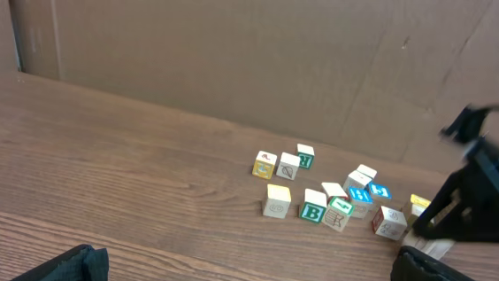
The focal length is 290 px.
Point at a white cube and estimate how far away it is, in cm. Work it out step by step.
Pixel: (388, 222)
Edge pixels: (385, 236), (394, 209)
Size in the image = sqrt((394 - 385)^2 + (236 - 209)^2) = 28 px
Actual size ≈ 3.9 cm
Distance = focal length * actual size / size in the image = 290 * 3.9 / 28 = 40.4 cm
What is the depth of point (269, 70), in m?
0.584
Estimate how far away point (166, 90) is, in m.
0.647
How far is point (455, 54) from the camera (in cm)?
51.6
